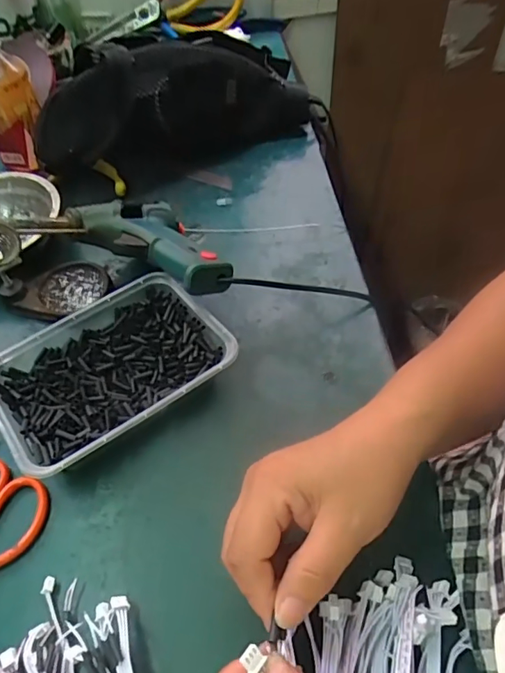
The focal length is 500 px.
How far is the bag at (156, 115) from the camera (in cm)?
49.9
